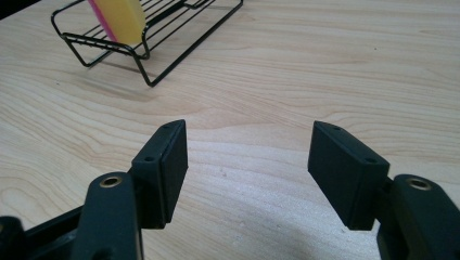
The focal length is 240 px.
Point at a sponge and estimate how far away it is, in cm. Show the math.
Pixel: (120, 14)
Edges: (100, 22), (144, 22)
Apparent size = 144 - 100 = 44 px
True size: about 3.7 cm
Distance = focal length * true size / apparent size = 240 * 3.7 / 44 = 20.2 cm
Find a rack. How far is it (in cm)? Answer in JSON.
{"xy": [169, 13], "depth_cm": 34.6}
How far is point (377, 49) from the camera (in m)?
0.219
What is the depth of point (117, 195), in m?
0.061
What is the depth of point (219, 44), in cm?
26.7
